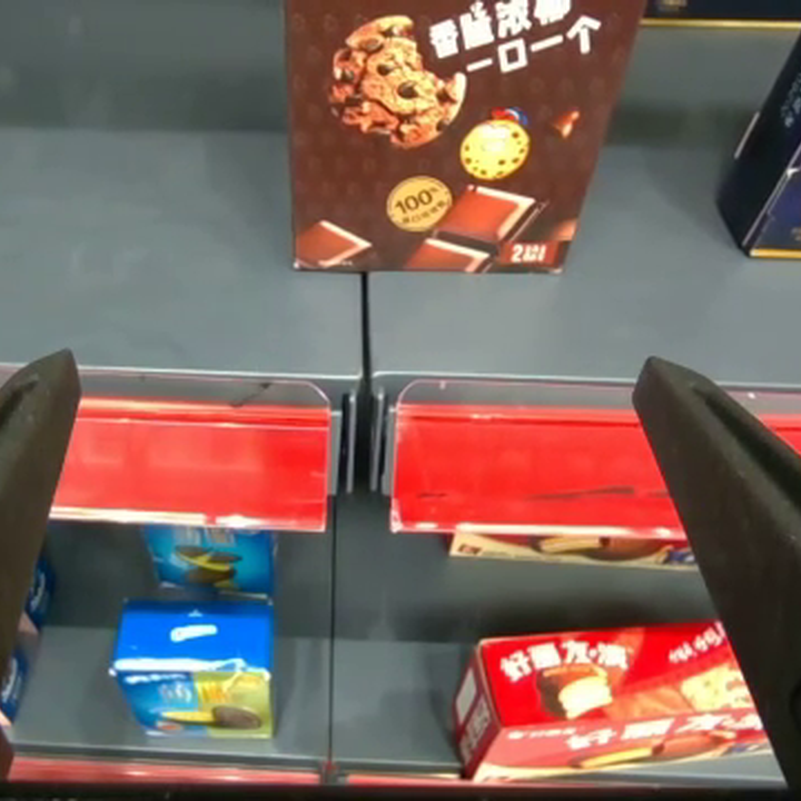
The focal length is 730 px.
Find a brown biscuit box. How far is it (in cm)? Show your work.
Location: (459, 132)
Opposite edges: (290, 136), (604, 136)
Size in the image = 604 - 290 = 314 px
True size ≈ 9.3 cm
Distance from the camera = focal length * true size / size in the image = 730 * 9.3 / 314 = 21.6 cm
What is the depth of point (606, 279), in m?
0.249
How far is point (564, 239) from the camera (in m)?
0.240
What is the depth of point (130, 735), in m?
0.559
